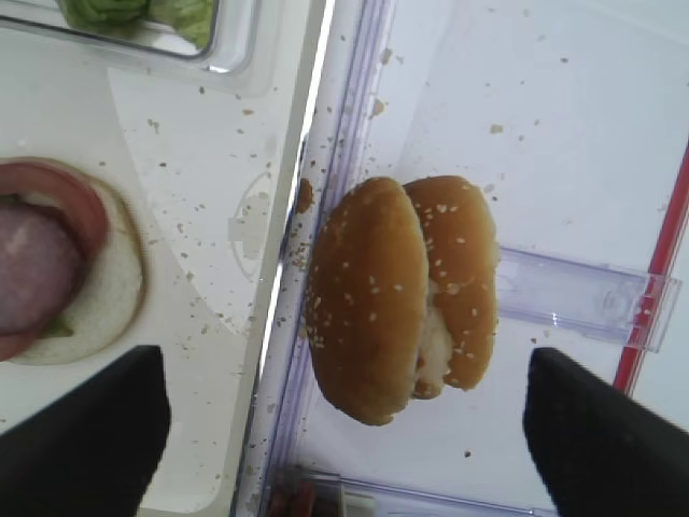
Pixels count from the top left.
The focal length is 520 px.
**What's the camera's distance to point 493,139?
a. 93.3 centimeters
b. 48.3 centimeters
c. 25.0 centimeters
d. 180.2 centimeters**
c. 25.0 centimeters

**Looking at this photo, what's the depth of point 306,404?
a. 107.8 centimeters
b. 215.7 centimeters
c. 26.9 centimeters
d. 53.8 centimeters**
c. 26.9 centimeters

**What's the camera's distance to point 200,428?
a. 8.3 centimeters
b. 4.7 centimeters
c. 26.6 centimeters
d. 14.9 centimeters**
c. 26.6 centimeters

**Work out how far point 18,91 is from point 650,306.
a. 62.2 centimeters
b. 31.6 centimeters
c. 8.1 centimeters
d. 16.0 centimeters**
b. 31.6 centimeters

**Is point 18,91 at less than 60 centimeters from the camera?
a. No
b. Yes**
b. Yes

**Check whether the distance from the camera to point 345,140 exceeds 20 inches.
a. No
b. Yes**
a. No

